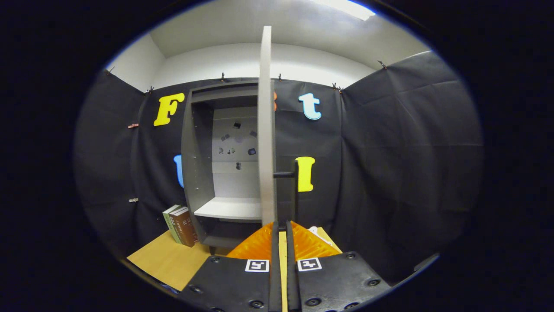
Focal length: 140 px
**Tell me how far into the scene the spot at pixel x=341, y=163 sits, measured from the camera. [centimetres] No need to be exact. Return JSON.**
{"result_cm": 82}

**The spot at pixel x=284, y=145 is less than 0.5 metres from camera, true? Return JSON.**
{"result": false}

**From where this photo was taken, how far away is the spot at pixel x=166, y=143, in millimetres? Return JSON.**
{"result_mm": 647}

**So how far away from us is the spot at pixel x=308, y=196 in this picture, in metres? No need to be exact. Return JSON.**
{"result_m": 0.78}

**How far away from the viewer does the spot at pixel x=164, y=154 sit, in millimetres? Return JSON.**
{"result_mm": 649}

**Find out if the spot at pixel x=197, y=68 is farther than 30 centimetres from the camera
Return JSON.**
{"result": true}

